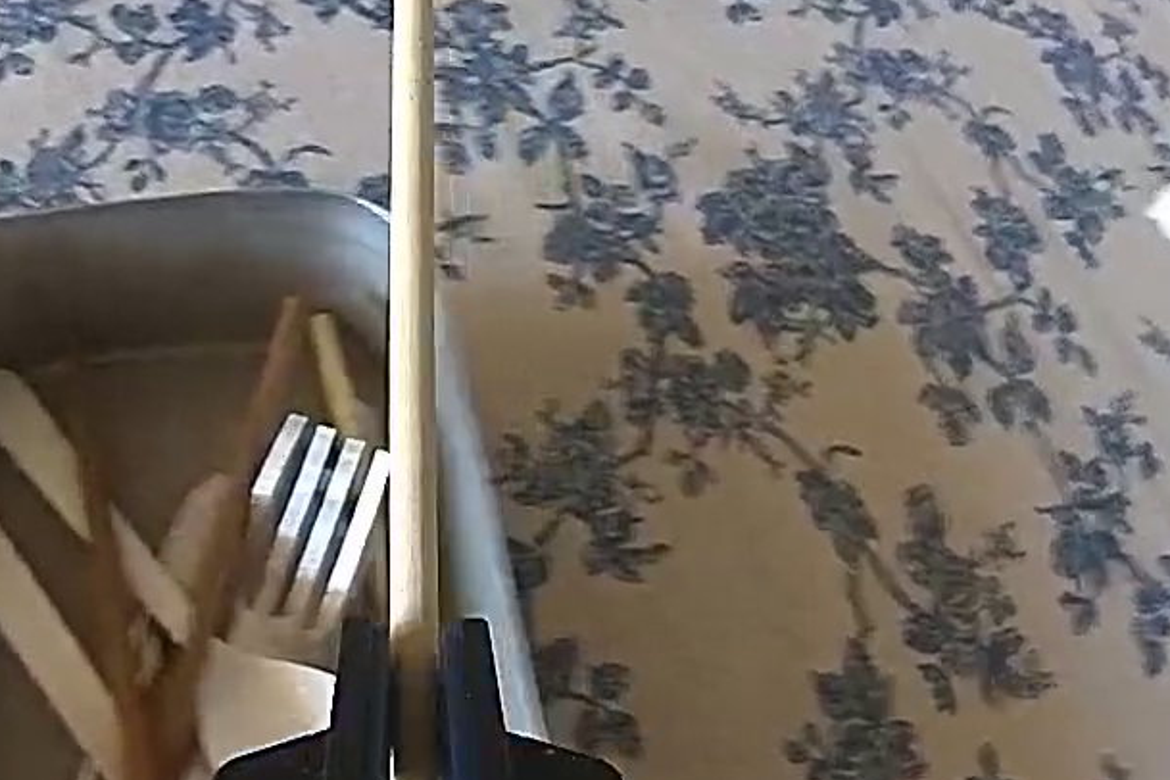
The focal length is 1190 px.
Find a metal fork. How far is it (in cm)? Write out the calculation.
Location: (317, 498)
Edges: (264, 654), (340, 434)
Span in pixels = sqrt((340 - 264)^2 + (654 - 434)^2) = 233 px
Real span: about 4.6 cm
Distance from the camera = focal length * real span / span in pixels = 1190 * 4.6 / 233 = 23.5 cm
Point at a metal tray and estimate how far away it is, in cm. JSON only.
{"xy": [135, 316], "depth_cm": 26.4}
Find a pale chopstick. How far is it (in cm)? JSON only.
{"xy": [414, 108], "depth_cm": 15.3}
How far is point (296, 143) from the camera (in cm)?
32.2
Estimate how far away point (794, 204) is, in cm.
32.7
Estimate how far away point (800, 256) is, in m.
0.316
